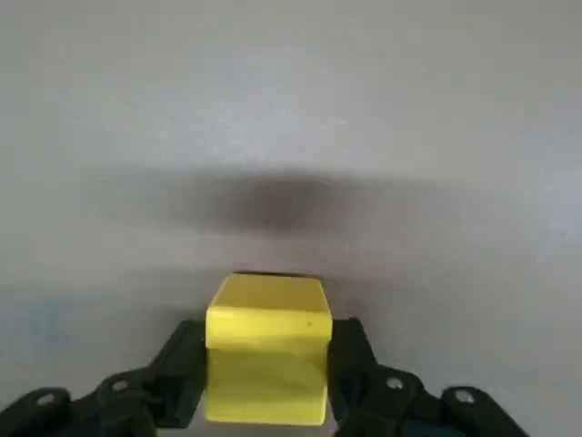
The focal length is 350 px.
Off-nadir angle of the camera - 8 deg
